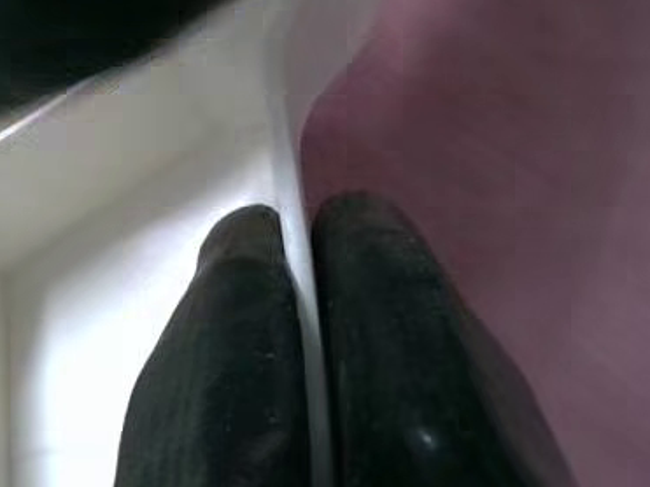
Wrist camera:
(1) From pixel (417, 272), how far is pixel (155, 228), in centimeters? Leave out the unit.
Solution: 9.3
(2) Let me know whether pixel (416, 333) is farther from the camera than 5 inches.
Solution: no
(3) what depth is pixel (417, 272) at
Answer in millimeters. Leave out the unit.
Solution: 70
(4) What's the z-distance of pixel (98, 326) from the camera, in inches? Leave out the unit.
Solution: 5.8
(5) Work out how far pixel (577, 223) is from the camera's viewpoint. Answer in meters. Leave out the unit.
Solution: 0.177
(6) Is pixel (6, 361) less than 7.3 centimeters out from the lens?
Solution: no
